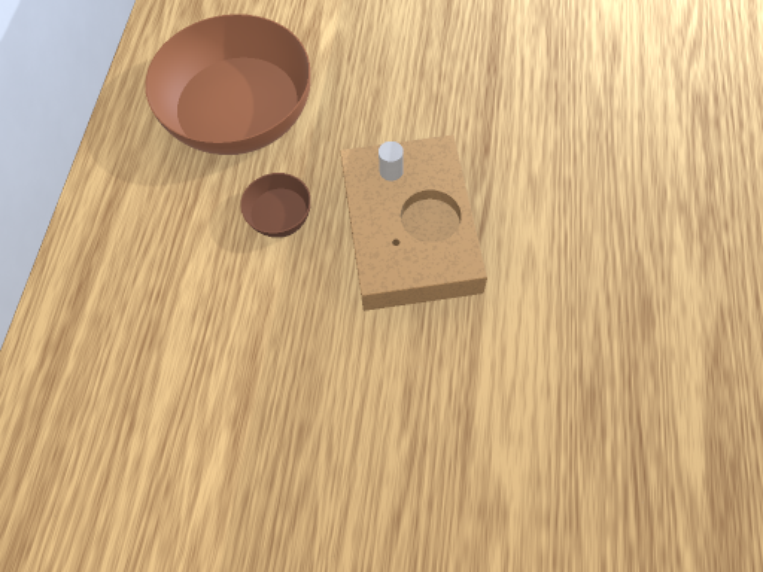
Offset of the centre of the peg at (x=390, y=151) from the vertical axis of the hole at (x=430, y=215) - 5 centimetres
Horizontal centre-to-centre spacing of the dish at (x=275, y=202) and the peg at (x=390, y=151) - 9 centimetres
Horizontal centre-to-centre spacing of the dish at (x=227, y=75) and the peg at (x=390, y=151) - 15 centimetres
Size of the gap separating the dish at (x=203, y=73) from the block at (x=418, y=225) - 4 centimetres
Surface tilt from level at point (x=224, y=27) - 78 deg
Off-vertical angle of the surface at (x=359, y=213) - 90 deg
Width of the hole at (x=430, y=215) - 4 centimetres
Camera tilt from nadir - 25 deg
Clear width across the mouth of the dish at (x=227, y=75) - 12 centimetres
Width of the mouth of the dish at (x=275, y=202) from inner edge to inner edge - 5 centimetres
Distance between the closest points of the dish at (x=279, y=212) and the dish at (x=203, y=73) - 2 centimetres
